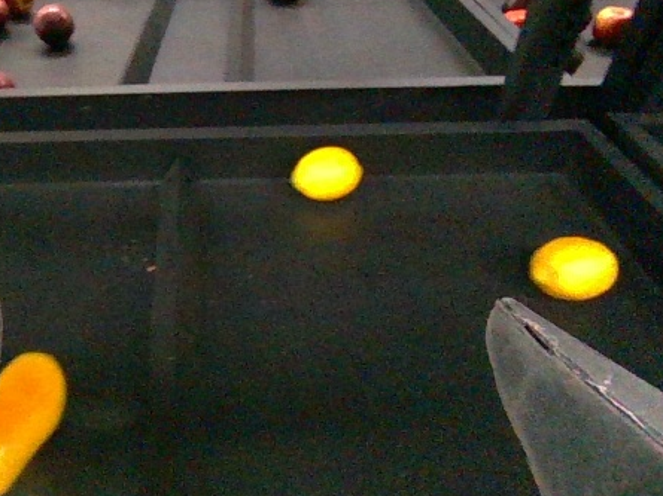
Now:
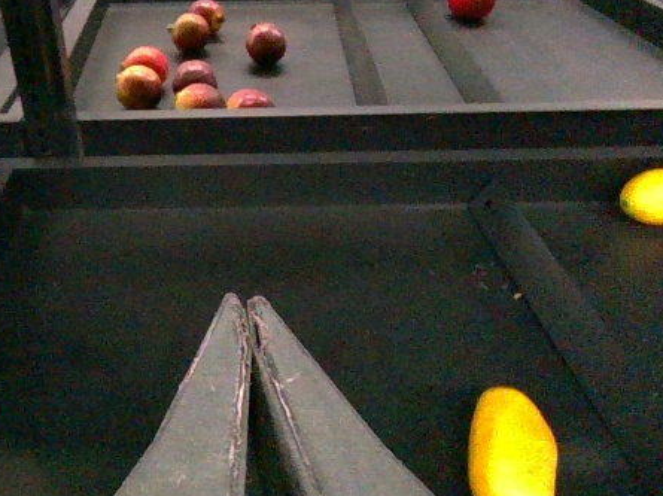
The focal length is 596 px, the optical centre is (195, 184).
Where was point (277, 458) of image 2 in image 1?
on the gripper
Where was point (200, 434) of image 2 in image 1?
on the gripper
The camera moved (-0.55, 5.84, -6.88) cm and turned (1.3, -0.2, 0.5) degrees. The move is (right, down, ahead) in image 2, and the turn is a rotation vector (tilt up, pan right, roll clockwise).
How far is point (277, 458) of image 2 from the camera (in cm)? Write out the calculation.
Same point in image 1: it moves with the camera, so can't triangulate
Depth by eye ≈ 7.5 cm
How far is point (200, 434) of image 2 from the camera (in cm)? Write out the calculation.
Same point in image 1: it moves with the camera, so can't triangulate
Depth by eye ≈ 6.7 cm
